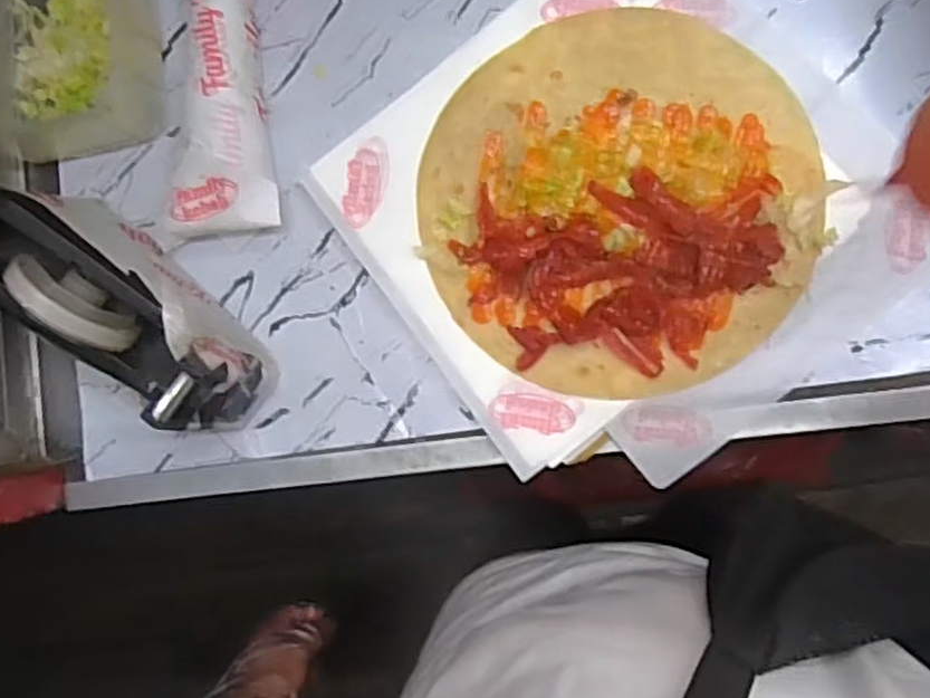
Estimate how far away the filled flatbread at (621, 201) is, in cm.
48.2
